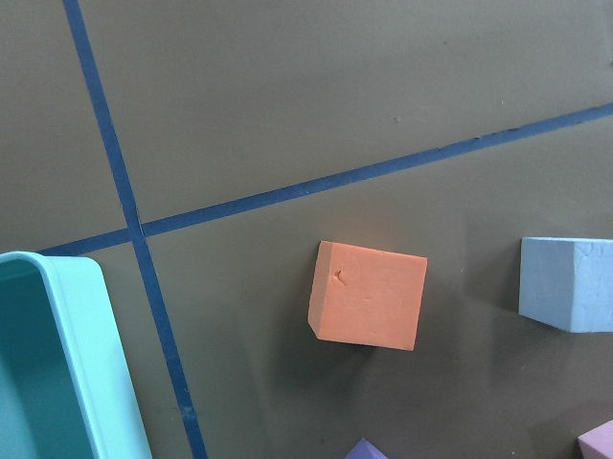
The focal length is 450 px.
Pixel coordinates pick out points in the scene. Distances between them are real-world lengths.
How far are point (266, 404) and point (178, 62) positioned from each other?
257 millimetres

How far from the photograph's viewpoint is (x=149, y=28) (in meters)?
0.313

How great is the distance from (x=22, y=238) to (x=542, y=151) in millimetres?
393

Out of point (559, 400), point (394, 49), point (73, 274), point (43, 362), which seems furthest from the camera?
point (559, 400)

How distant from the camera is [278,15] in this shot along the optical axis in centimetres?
32.5

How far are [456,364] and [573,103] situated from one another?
0.756 ft

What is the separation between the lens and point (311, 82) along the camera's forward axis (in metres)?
0.330

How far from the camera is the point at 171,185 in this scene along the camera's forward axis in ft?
1.042

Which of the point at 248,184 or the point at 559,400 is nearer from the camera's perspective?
the point at 248,184

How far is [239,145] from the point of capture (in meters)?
0.323

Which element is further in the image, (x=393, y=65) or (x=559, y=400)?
(x=559, y=400)

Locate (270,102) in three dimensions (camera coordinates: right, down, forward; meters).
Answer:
(-0.027, -0.095, 0.326)

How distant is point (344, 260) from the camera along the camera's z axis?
0.276m

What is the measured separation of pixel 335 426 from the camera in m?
0.338

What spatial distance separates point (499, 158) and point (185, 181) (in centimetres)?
24.2

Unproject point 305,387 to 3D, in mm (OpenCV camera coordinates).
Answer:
(-1, 117, 334)

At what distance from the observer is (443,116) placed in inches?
13.55

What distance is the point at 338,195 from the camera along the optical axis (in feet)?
1.096

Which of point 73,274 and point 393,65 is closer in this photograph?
point 73,274

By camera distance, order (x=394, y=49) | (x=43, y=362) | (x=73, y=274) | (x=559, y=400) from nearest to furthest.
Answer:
(x=73, y=274) < (x=43, y=362) < (x=394, y=49) < (x=559, y=400)

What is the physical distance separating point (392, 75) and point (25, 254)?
0.883 feet

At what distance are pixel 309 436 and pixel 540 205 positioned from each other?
10.08 inches

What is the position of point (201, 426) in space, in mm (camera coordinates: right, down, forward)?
(-77, 141, 324)
